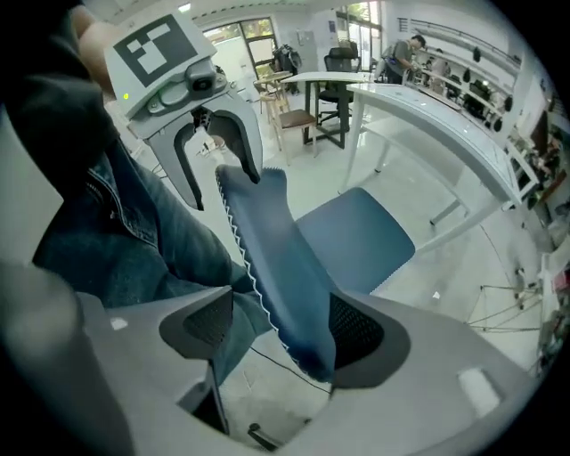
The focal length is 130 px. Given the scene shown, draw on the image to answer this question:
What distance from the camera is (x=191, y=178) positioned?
0.380 feet

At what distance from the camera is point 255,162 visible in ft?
0.48

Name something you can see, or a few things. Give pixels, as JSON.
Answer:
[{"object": "backrest", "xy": [267, 240]}]

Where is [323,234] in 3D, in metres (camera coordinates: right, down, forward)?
(0.157, 0.042, 0.502)

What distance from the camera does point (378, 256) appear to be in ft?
1.36

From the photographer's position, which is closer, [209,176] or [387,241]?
[387,241]

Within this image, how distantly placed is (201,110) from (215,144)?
2.40 m

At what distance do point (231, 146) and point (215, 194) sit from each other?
138.2cm

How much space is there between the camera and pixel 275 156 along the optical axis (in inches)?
58.77

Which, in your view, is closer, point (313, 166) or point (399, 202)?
point (399, 202)

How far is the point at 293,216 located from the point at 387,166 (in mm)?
1130

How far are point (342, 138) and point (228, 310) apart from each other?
1.68 metres

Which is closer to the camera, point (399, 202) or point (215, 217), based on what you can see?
point (399, 202)

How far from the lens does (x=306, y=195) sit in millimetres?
1135

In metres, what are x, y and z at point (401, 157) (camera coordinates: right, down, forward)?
(1.341, -0.755, 1.133)

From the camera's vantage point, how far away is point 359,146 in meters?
1.32

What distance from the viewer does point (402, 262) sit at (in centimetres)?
38.1

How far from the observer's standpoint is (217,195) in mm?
1343
